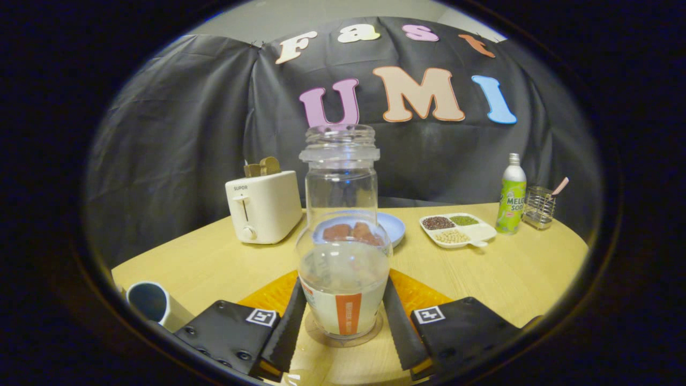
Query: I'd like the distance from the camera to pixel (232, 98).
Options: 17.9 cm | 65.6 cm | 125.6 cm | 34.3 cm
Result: 65.6 cm
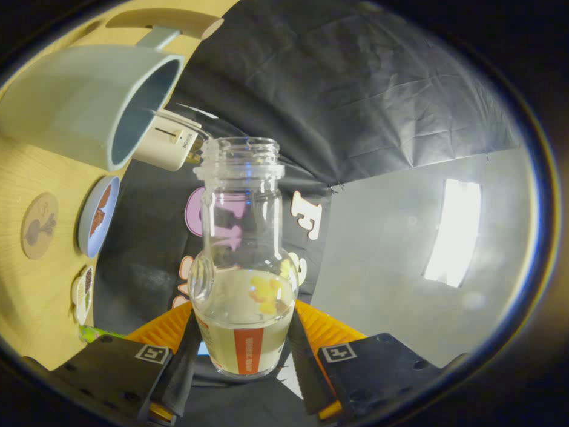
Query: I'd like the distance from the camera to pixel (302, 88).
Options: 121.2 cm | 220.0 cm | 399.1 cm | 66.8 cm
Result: 66.8 cm
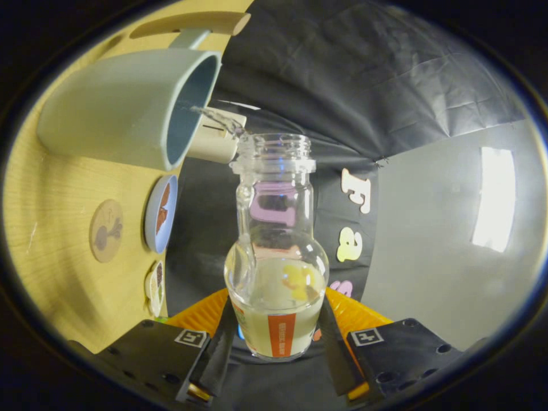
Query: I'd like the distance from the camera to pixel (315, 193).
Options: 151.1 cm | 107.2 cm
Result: 107.2 cm
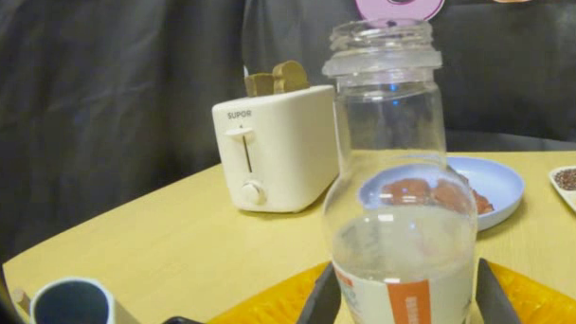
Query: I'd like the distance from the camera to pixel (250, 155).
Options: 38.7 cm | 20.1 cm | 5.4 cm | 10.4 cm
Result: 38.7 cm
